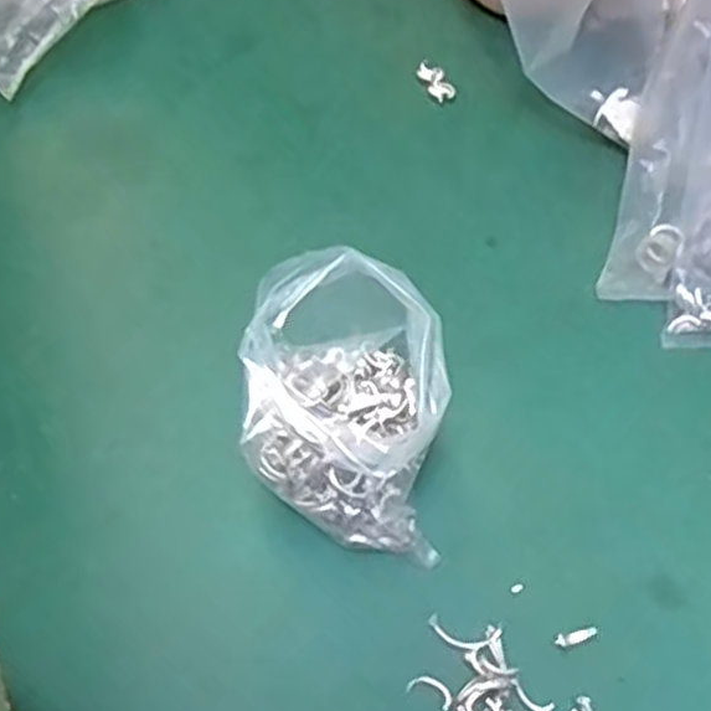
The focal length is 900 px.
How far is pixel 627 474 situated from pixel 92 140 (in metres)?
0.366

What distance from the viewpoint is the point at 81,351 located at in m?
0.494

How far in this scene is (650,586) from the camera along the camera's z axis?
17.56 inches

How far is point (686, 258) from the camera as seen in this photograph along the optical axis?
53.3 cm

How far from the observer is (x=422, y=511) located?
0.459 metres

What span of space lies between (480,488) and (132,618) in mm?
188

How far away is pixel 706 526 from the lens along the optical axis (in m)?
0.465

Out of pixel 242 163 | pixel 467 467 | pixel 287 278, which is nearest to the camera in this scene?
pixel 287 278

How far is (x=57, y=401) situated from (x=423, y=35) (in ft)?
1.131

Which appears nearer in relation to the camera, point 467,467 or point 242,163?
point 467,467

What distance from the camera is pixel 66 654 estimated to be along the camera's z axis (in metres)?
0.421

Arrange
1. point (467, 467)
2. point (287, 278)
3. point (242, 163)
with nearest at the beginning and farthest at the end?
point (287, 278) < point (467, 467) < point (242, 163)

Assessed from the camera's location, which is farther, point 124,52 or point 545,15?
point 124,52

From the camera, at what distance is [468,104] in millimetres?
593

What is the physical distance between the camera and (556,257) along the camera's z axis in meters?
0.538

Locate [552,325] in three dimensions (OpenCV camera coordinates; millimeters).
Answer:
(112, -16, 518)

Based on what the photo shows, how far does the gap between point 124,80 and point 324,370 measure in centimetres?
26.0

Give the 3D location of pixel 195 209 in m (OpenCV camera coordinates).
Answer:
(-0.094, -0.086, 0.538)

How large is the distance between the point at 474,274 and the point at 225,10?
0.258 m

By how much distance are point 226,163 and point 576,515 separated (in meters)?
0.292

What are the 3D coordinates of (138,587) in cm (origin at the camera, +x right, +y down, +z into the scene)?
(-10.8, 11.6, 44.4)

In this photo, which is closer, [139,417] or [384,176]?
[139,417]

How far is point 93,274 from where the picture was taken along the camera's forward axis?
1.686ft
